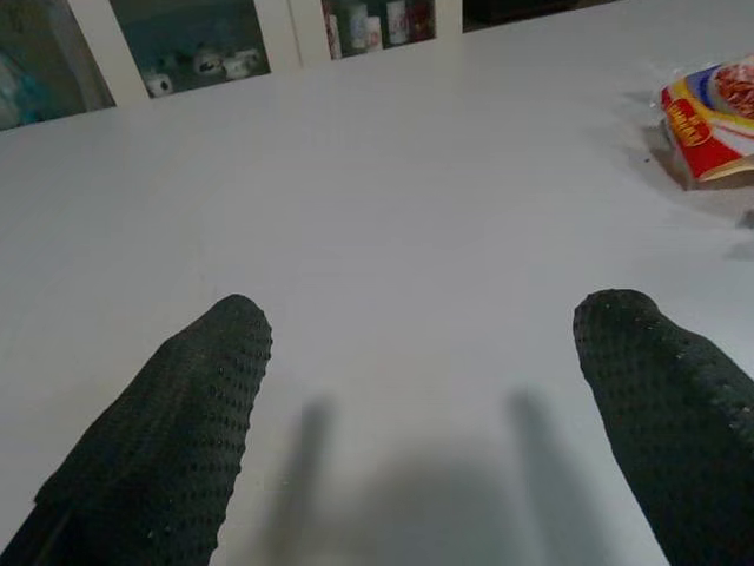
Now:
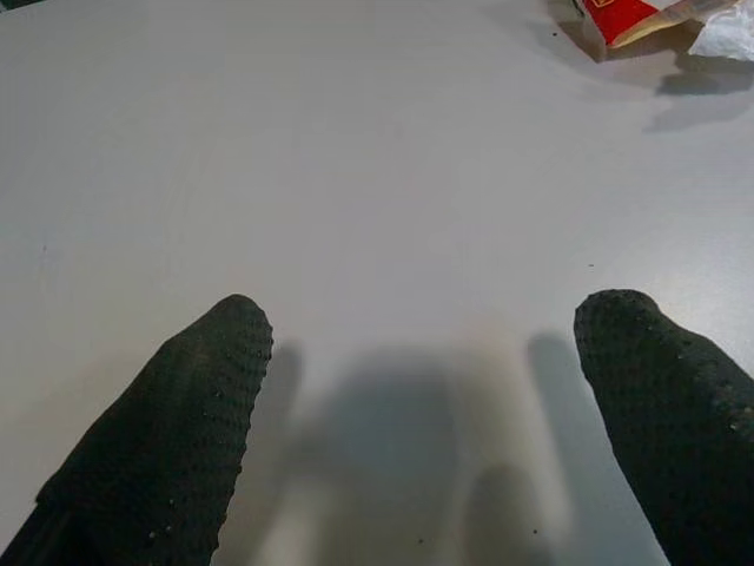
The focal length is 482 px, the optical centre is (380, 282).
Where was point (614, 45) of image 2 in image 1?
[701, 178]
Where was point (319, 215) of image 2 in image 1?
[431, 291]
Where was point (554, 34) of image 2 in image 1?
[646, 160]
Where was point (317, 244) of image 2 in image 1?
[428, 316]
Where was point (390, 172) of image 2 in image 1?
[492, 264]
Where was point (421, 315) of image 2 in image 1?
[510, 387]
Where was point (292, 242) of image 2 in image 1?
[408, 311]
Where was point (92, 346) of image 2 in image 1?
hidden
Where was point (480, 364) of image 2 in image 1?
[557, 435]
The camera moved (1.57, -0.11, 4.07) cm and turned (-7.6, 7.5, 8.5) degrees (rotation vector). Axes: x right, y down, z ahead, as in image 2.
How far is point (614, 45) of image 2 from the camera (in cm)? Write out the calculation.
Same point in image 1: (701, 178)
Lens distortion: small
Corrected for the turn = (701, 178) rotated by (7.6, -7.5, -8.5) degrees = (606, 78)
Disparity in y = 78 - 45 = 33 px
Pixels from centre = 78 - 282 = -204 px
Depth = (focal length * move down - pixels from centre * move ahead) / disparity = (482 * (-0.11) - (-204) * 4.07) / 33 = (-53.02 - (-830.28)) / 33 = 777.26 / 33 = 23.6 cm
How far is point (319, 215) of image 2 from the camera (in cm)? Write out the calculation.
Same point in image 1: (431, 291)
Lens distortion: small
Corrected for the turn = (431, 291) rotated by (7.6, -7.5, -8.5) degrees = (364, 224)
Disparity in x = 364 - 319 = 45 px
Pixels from centre = 364 - 380 = -16 px
Depth = (focal length * move right - pixels from centre * move ahead) / disparity = (482 * 1.57 - (-16) * 4.07) / 45 = (756.74 - (-65.12)) / 45 = 821.86 / 45 = 18.3 cm
